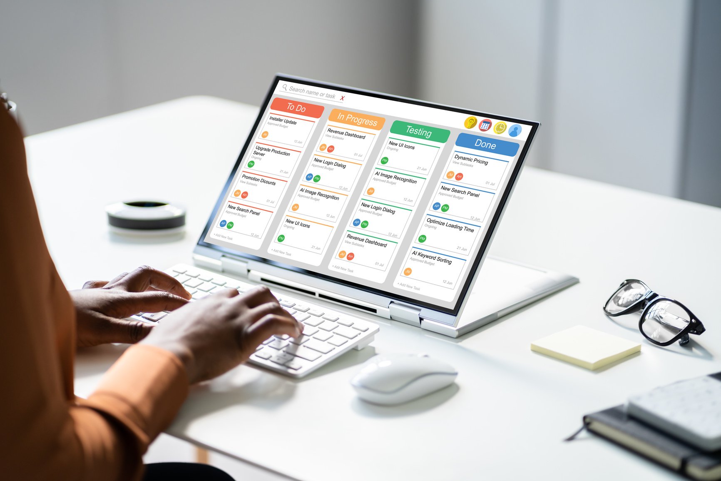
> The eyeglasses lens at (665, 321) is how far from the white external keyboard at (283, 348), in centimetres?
approx. 39.1 centimetres
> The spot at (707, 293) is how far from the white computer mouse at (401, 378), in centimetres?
approx. 43.9 centimetres
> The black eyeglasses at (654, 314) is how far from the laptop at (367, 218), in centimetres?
approx. 31.6 centimetres
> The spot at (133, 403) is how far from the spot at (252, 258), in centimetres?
approx. 35.7 centimetres
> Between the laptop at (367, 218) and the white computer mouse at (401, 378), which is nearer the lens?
the white computer mouse
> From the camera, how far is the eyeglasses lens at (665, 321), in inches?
approx. 47.6 inches
